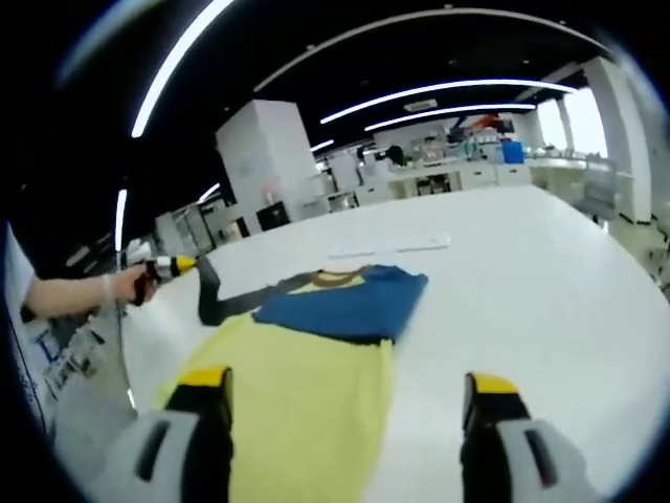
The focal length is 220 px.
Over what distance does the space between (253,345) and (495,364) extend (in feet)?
1.056

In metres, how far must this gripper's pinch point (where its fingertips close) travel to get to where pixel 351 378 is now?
0.099

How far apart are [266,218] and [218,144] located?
1831 millimetres

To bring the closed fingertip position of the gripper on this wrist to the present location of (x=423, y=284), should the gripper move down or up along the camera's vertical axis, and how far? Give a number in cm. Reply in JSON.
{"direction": "up", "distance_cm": 3.1}

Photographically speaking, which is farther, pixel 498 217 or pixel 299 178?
pixel 299 178

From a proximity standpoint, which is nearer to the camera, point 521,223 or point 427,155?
point 521,223

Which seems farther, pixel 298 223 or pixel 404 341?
pixel 298 223

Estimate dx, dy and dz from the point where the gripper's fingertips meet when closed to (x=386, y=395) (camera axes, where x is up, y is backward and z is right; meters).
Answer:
(-0.064, -0.054, 0.028)

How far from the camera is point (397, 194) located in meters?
2.503

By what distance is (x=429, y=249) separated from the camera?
1.453ft

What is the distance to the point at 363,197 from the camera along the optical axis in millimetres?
2402

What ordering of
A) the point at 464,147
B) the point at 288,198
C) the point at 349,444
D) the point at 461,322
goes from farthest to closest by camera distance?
the point at 464,147, the point at 288,198, the point at 461,322, the point at 349,444

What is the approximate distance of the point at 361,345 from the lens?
0.253 metres

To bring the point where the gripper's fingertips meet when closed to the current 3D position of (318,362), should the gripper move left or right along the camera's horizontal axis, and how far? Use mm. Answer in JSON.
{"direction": "left", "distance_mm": 42}

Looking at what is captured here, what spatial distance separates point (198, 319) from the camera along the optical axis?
48.6 cm

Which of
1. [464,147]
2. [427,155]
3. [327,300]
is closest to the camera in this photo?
[327,300]

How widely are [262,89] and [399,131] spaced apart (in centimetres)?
424.8

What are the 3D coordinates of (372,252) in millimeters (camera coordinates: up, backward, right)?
(41, -526, 65)

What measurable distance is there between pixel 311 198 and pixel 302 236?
83.41 inches

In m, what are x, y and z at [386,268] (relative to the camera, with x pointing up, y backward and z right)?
(0.000, -0.395, 0.075)

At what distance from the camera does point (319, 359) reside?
0.243 metres

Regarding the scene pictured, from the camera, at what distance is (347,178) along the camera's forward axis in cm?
241.0

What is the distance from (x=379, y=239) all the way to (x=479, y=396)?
53.4 centimetres

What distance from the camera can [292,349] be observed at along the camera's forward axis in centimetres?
27.3

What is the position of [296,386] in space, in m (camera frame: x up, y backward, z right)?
(-0.130, -0.217, -0.054)

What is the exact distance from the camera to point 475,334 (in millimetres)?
212

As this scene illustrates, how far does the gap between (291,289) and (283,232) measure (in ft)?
2.474
